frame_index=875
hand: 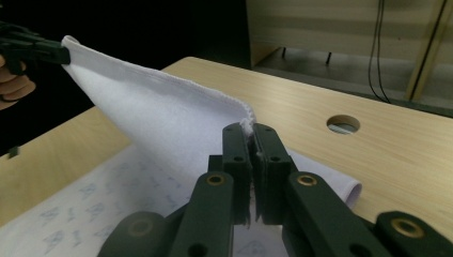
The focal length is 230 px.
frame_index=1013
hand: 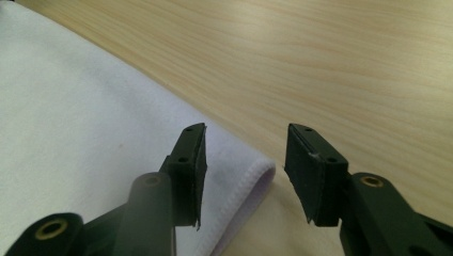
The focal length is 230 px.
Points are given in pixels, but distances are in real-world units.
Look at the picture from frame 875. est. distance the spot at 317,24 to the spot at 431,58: 599 mm.
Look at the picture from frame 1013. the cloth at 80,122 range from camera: 175 mm.
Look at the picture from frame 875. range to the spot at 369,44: 1277 mm.
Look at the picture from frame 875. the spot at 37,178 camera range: 435 mm.
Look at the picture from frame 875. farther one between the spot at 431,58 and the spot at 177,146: The spot at 431,58.
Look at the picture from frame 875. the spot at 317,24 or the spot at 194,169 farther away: The spot at 317,24.
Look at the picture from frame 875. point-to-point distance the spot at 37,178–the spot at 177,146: 446 mm.
